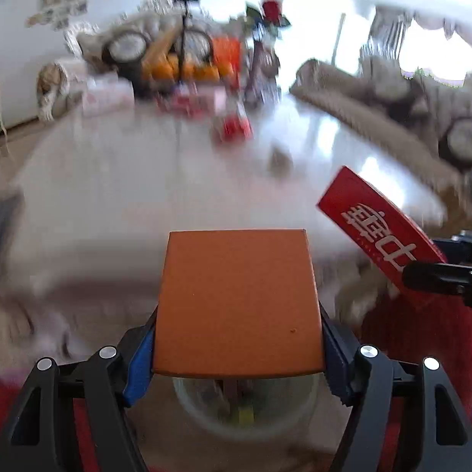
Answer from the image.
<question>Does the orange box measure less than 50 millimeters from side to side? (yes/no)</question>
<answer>No</answer>
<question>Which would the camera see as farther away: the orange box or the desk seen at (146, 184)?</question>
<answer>The desk</answer>
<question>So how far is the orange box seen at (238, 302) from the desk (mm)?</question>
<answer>201 millimeters</answer>
